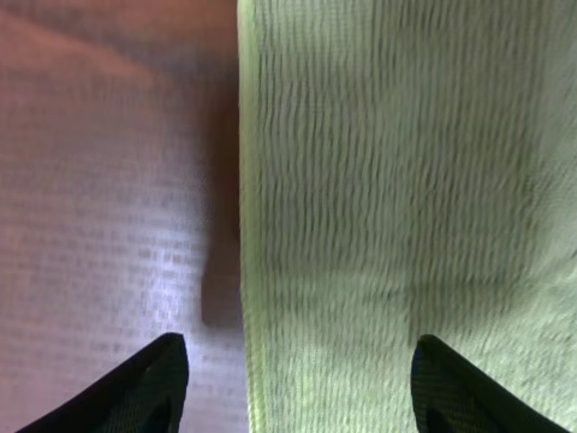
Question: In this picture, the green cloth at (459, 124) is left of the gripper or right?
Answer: right

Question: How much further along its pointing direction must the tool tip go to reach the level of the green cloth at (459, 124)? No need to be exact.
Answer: approx. 1 in

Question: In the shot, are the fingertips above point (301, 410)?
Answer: yes

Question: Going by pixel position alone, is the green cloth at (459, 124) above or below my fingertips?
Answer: above

